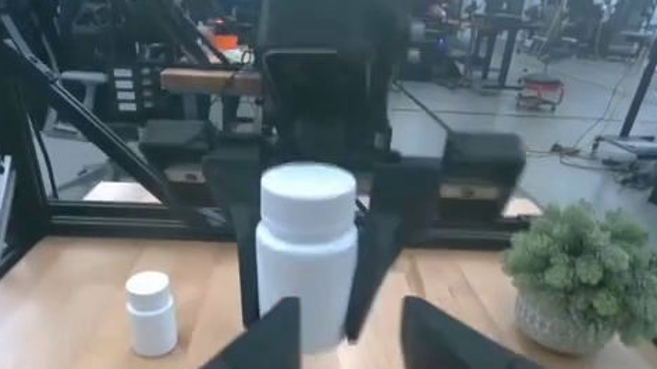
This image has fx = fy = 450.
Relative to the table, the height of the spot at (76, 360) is 0.00 m.
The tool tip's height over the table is 0.23 m.
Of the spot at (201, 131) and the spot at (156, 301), the spot at (201, 131) is higher.
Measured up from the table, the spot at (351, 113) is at 0.25 m.
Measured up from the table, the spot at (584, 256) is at 0.11 m.
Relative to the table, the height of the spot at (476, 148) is 0.24 m.
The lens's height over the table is 0.30 m.
